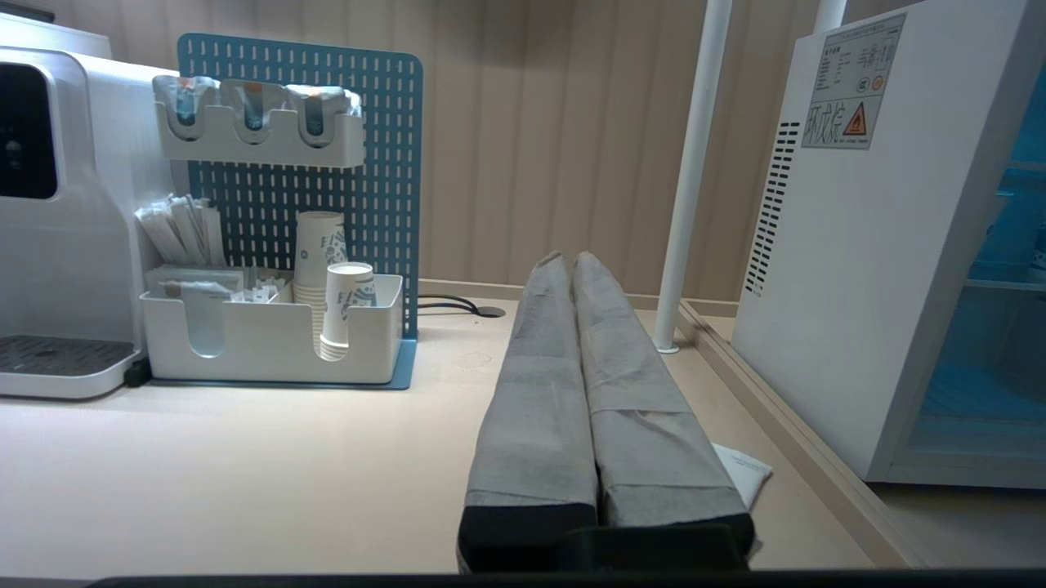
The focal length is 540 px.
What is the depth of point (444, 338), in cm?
82.2
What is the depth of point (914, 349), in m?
0.478
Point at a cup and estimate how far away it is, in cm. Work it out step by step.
Position in the image: (350, 274)
Opposite edges: (326, 301), (376, 305)
Apparent size = sqrt((376 - 326)**2 + (305 - 301)**2) = 50 px
Actual size ~ 5.6 cm
Depth = focal length * actual size / apparent size = 540 * 5.6 / 50 = 60.5 cm
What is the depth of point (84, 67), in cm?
52.6
